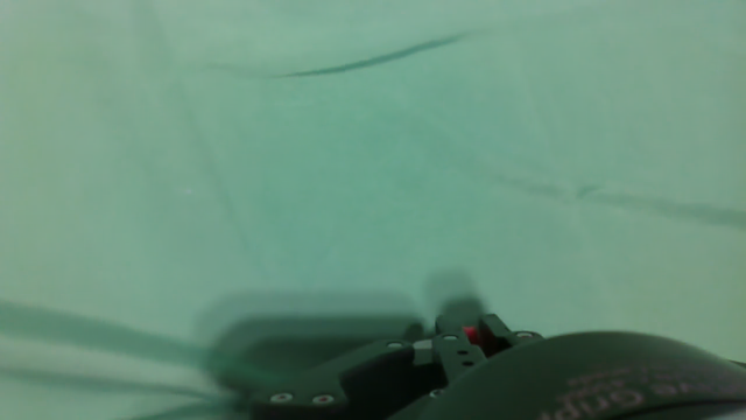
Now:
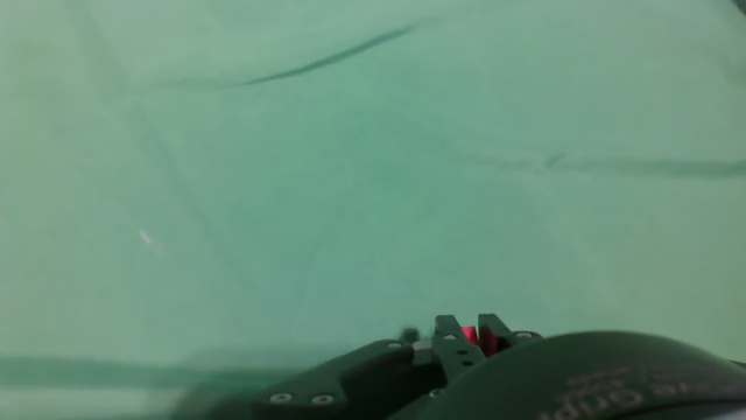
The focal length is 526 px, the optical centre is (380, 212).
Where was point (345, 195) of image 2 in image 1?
[366, 198]
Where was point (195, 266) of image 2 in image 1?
[211, 247]
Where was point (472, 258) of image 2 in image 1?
[483, 277]
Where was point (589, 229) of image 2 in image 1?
[609, 265]
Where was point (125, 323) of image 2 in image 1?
[139, 291]
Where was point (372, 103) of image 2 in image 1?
[407, 109]
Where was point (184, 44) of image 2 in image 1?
[232, 30]
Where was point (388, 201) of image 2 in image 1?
[408, 209]
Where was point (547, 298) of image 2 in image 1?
[553, 328]
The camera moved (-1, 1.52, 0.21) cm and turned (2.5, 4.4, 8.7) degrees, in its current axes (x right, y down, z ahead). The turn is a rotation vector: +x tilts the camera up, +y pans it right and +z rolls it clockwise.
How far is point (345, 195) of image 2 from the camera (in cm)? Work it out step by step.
Match in image 1: (366, 198)
Lens distortion: small
With the camera's turn undone = (366, 198) rotated by (-2.5, -4.4, -8.7) degrees = (325, 226)
Disparity in y = 226 − 195 = 31 px
Pixels from centre = 226 − 212 = 14 px
Depth = (focal length × move down − pixels from centre × move ahead) ÷ disparity = (526 × 1.52 − 14 × 0.21) ÷ 31 = (799.52 − 2.94) ÷ 31 = 796.58 ÷ 31 = 25.7 cm
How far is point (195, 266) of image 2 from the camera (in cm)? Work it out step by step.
Match in image 1: (211, 247)
Lens distortion: small
With the camera's turn undone = (211, 247) rotated by (-2.5, -4.4, -8.7) degrees = (174, 301)
Disparity in y = 301 − 266 = 35 px
Pixels from centre = 301 − 212 = 89 px
Depth = (focal length × move down − pixels from centre × move ahead) ÷ disparity = (526 × 1.52 − 89 × 0.21) ÷ 35 = (799.52 − 18.69) ÷ 35 = 780.83 ÷ 35 = 22.3 cm
